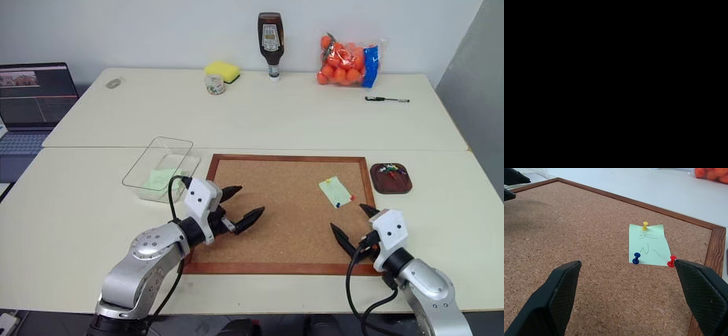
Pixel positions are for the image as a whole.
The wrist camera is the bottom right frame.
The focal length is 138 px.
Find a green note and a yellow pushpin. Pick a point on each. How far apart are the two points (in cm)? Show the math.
Green note: pixel (649, 245), depth ≈ 17.5 cm
Yellow pushpin: pixel (645, 225), depth ≈ 19.5 cm
Offset in the image plane ≈ 2.9 cm
Depth offset = 19.5 - 17.5 = 2.0 cm
Total distance = sqrt(offset in the image plane^2 + depth offset^2) = sqrt(2.9^2 + 2.0^2) = 3.5 cm
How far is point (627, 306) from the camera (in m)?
0.125
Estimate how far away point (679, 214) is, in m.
0.240
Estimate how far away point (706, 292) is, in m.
0.066
